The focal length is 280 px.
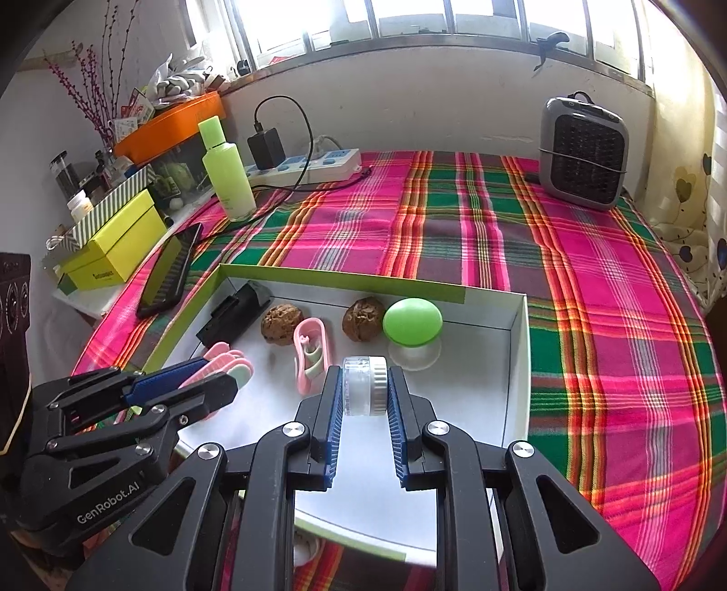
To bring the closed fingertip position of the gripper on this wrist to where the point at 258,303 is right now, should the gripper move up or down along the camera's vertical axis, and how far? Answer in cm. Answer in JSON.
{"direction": "up", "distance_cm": 3.8}

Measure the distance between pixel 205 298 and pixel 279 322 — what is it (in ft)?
0.290

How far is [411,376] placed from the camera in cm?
16.4

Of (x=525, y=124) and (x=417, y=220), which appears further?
(x=525, y=124)

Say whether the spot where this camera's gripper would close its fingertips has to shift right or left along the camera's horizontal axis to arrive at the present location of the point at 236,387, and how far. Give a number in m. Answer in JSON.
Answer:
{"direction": "left", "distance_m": 0.069}

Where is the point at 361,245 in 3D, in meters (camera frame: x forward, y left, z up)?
(0.260, 0.000, 0.057)

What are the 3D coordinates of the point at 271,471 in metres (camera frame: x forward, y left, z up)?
(0.061, 0.023, -0.043)

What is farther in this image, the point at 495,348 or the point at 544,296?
the point at 544,296

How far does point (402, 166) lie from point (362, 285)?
0.283 m

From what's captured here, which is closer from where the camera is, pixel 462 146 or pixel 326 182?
pixel 326 182

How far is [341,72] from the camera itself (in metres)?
0.401

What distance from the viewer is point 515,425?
115 mm

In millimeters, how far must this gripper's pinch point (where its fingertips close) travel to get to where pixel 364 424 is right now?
38

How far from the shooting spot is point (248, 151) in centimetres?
57.1

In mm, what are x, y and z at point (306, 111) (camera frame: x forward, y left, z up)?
(478, 115, 408)

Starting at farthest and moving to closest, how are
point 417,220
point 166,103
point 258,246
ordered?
1. point 166,103
2. point 258,246
3. point 417,220

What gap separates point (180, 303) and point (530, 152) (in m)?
0.622

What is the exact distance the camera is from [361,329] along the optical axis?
0.172 meters

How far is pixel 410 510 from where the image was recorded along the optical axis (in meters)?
0.113

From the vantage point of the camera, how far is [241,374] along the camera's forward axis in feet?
0.477

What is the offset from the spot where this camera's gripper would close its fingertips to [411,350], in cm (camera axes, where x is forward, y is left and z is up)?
(3.5, -2.9, 0.9)

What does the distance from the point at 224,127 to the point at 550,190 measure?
0.686 metres

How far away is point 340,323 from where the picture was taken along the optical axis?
200mm

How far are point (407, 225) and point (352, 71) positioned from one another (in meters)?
0.399

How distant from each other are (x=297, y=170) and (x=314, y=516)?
418 millimetres

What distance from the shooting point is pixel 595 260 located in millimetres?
196

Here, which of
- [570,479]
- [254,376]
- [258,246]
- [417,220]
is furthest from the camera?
[258,246]
